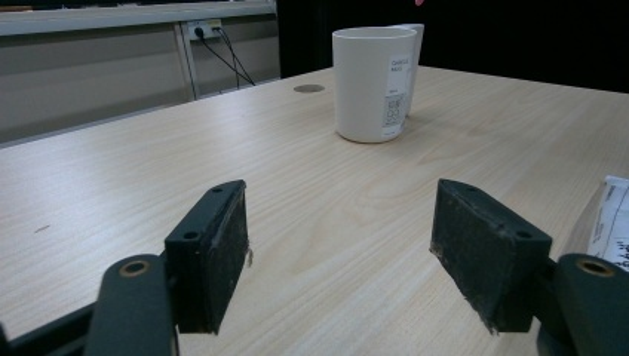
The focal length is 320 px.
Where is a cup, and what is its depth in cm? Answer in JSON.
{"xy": [374, 49], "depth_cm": 26.3}
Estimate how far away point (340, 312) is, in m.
0.15
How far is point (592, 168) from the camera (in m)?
0.26
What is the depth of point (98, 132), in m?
0.36
